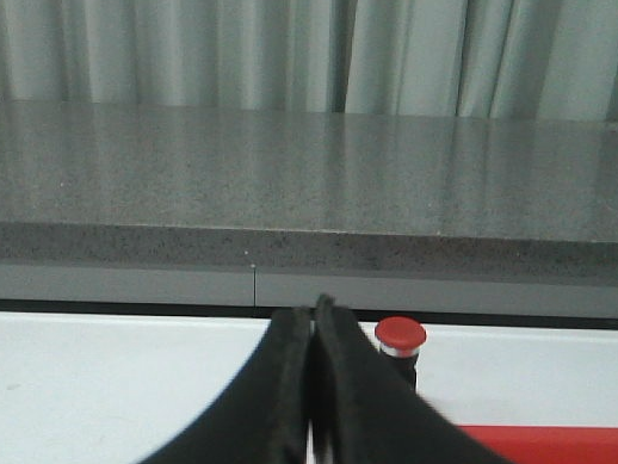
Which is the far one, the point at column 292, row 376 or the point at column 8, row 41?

the point at column 8, row 41

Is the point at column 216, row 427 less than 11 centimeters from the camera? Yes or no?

yes

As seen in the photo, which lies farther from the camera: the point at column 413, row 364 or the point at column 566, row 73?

the point at column 566, row 73

